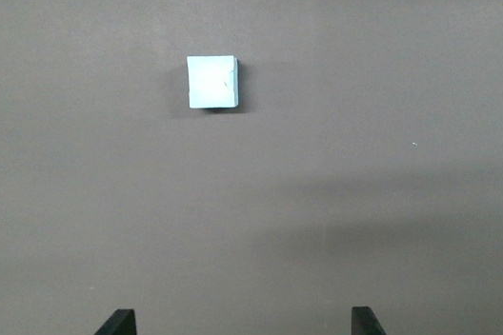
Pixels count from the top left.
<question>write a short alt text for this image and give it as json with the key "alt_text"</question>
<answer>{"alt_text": "a small light blue block on a plain grey surface, with two dark gripper tips at the bottom edge"}</answer>
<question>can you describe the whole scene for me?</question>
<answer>a small light blue block sits on a plain grey surface, with soft shadows around it. two dark gripper tips poke in at the bottom edge, and the rest of the surface is mostly empty.</answer>
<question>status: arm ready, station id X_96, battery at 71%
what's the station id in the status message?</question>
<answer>the station id is X_96.</answer>
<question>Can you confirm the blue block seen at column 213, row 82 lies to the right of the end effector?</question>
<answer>No.</answer>
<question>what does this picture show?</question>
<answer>it shows a pale blue block on a grey surface, seen from above with the dark tips of a gripper at the bottom.</answer>
